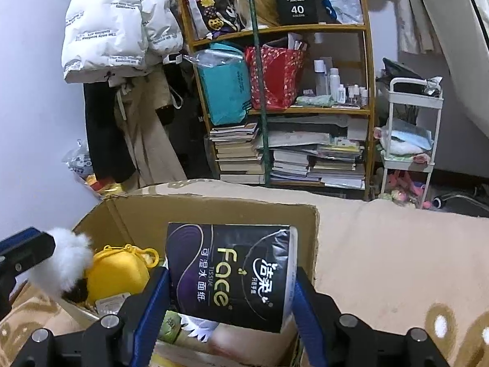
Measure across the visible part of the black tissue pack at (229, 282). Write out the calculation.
True span ≈ 4.5 cm
Edges: (229, 324), (231, 224)
Span in the image = √((231 − 229)² + (324 − 224)²) = 100 px
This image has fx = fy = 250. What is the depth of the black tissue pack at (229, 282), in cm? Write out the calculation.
Distance from the camera = focal length × true span / span in the image = 250 × 4.5 / 100 = 11.2 cm
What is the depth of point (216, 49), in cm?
81.5
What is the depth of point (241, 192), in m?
0.484
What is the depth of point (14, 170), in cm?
78.2
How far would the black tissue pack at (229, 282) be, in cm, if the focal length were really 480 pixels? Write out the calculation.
Distance from the camera = focal length × true span / span in the image = 480 × 4.5 / 100 = 21.6 cm
